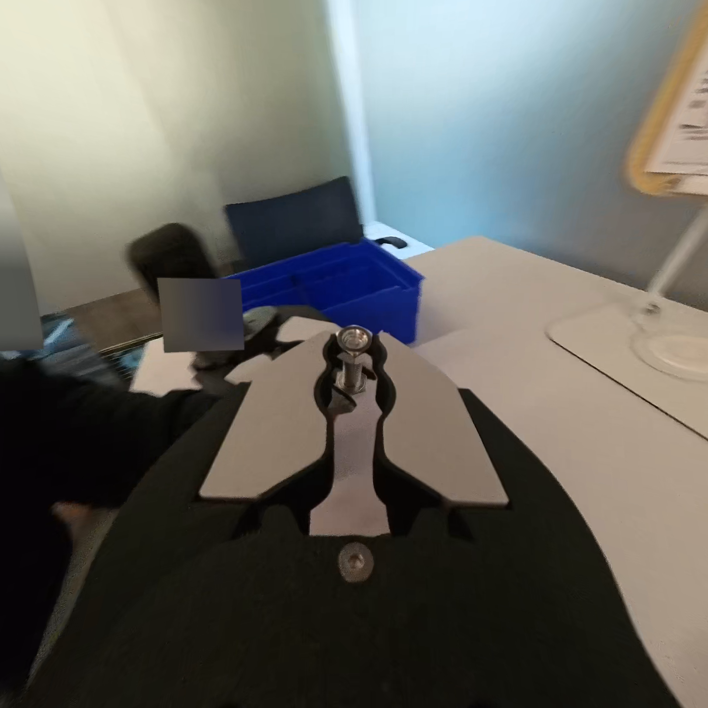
Tell me which of pixel (40, 217) and pixel (516, 628) is more distant from the lens. Reply in plain English. -> Pixel (40, 217) is the farther one.
From where this photo was taken, how far away is pixel (676, 525), in centimetres? Reply in plain English. -> Somewhere near 21.4 centimetres.
Compare the depth of pixel (625, 50) and pixel (283, 320); which is closer to the camera? Reply in plain English. -> The closer one is pixel (283, 320).
distance from pixel (283, 320) to pixel (40, 217), in centimetres? Reply in plain English. -> Somewhere around 125.9 centimetres.
Distance, pixel (676, 525) to pixel (225, 169), in centimetres? Reply in plain English. -> ~134.8 centimetres
